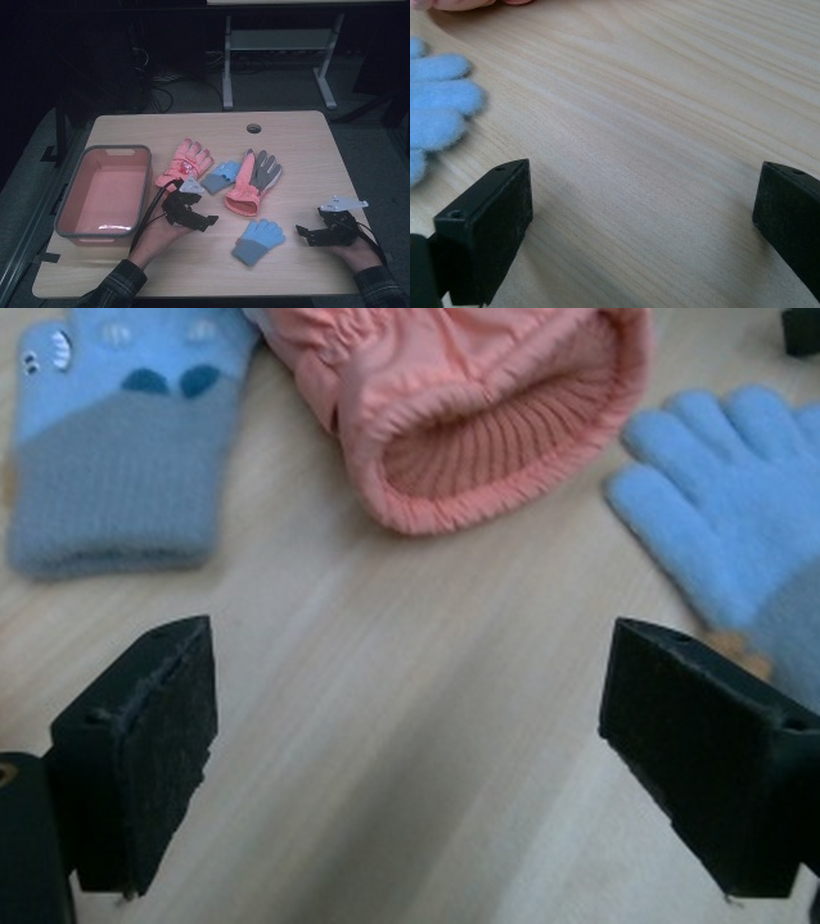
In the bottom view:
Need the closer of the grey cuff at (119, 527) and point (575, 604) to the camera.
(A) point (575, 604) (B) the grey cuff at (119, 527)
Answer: B
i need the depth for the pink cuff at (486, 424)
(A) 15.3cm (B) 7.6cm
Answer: A
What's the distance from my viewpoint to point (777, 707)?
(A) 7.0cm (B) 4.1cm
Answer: A
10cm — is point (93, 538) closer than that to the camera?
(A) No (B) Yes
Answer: A
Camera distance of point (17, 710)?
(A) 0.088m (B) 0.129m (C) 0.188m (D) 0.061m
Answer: B
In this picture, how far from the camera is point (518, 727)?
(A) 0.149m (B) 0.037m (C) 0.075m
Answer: A
